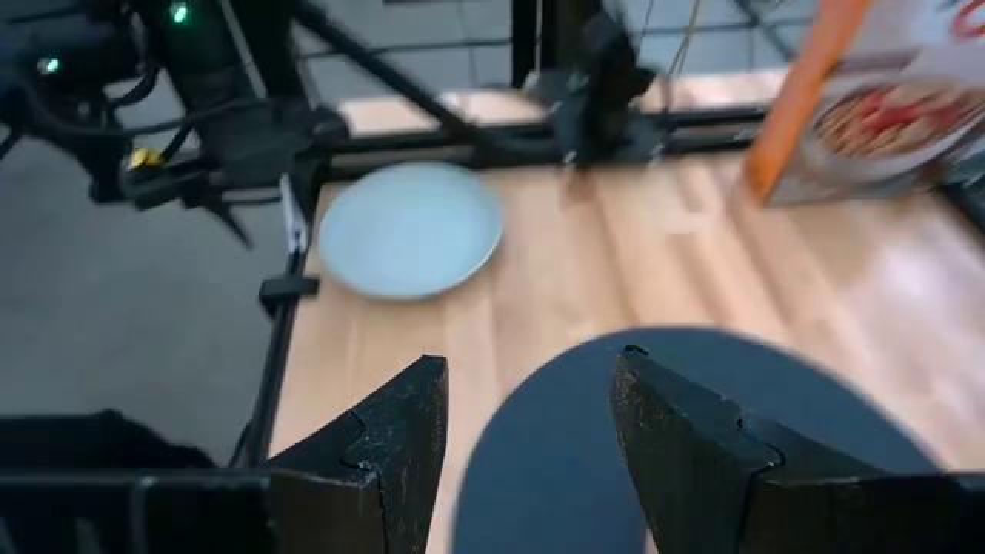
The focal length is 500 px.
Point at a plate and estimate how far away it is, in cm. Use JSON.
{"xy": [411, 223], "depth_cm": 56.3}
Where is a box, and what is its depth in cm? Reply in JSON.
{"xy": [873, 128], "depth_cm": 48.2}
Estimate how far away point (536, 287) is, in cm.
50.7
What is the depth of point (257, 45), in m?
0.482
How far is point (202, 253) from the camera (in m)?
1.655
